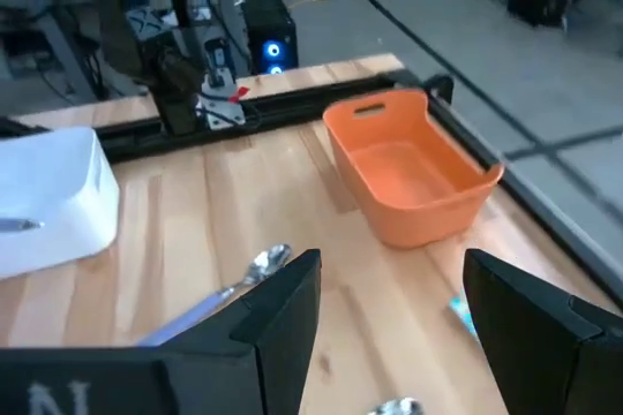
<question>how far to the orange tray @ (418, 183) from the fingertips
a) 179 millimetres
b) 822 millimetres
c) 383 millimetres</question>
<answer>c</answer>
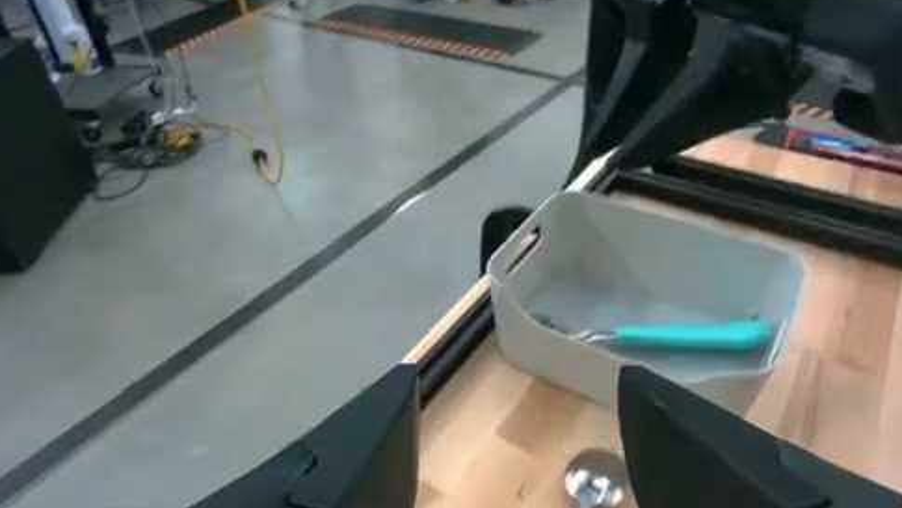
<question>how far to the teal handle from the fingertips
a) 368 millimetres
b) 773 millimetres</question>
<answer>a</answer>
